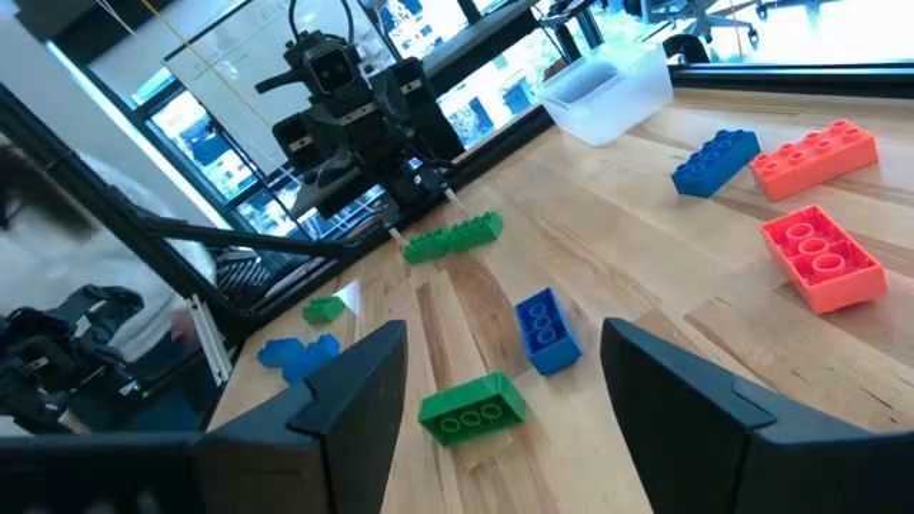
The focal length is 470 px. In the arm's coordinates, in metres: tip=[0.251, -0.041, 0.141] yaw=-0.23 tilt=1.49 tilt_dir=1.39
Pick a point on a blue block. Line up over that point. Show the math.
Blue block: pixel (729, 152)
Where the gripper would land: below the picture
Offset right in the picture ~ 0.159 m
Offset up in the picture ~ 0.286 m
Picture right, in the arm's axes = (cos(yaw), sin(yaw)) = (cos(-0.23), sin(-0.23)) = (0.974, -0.228)
Picture up, in the arm's axes = (-sin(yaw), cos(yaw)) = (0.228, 0.974)
Move = offset right * picture right + offset up * picture up = 0.159 * (0.974, -0.228) + 0.286 * (0.228, 0.974) = (0.220, 0.242) m
New position = tip + move = (0.251, -0.041) + (0.220, 0.242) = (0.471, 0.201) m
Distance to move = sqrt(0.220**2 + 0.242**2) = 0.327 m
Lined up to begin with (within 0.02 m)? 0.327 >= 0.02, so no
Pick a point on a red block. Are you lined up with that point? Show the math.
Red block: pixel (836, 273)
Where the gripper would land: below the picture
Offset right in the picture ~ 0.125 m
Offset up in the picture ~ 0.115 m
Picture right, in the arm's axes = (cos(yaw), sin(yaw)) = (cos(-0.23), sin(-0.23)) = (0.974, -0.228)
Picture up, in the arm's axes = (-sin(yaw), cos(yaw)) = (0.228, 0.974)
Move = offset right * picture right + offset up * picture up = 0.125 * (0.974, -0.228) + 0.115 * (0.228, 0.974) = (0.148, 0.084) m
New position = tip + move = (0.251, -0.041) + (0.148, 0.084) = (0.399, 0.043) m
Distance to move = sqrt(0.148**2 + 0.084**2) = 0.170 m
Lined up (within 0.02 m)? 0.170 >= 0.02, so no
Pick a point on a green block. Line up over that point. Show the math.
Green block: pixel (480, 407)
Where the gripper would land: below the picture
Offset right in the picture ~ -0.083 m
Offset up in the picture ~ 0.135 m
Picture right, in the arm's axes = (cos(yaw), sin(yaw)) = (cos(-0.23), sin(-0.23)) = (0.974, -0.228)
Picture up, in the arm's axes = (-sin(yaw), cos(yaw)) = (0.228, 0.974)
Move = offset right * picture right + offset up * picture up = -0.083 * (0.974, -0.228) + 0.135 * (0.228, 0.974) = (-0.050, 0.150) m
New position = tip + move = (0.251, -0.041) + (-0.050, 0.150) = (0.201, 0.109) m
Distance to move = sqrt((-0.050)**2 + 0.150**2) = 0.158 m
Lined up to begin with (within 0.02 m)? 0.158 >= 0.02, so no
